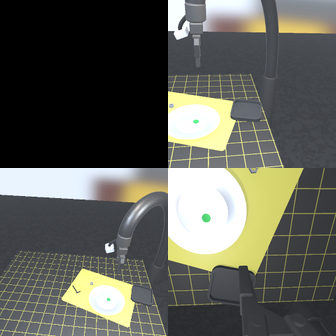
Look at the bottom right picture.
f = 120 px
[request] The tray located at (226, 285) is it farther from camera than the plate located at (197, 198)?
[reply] yes
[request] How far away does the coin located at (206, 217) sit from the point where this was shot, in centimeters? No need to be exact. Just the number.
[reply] 29
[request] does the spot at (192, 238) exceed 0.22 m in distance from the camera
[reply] yes
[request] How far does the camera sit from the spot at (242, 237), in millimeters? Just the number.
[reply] 333
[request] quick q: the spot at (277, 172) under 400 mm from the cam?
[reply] yes
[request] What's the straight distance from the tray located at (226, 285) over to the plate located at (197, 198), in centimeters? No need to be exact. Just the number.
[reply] 26
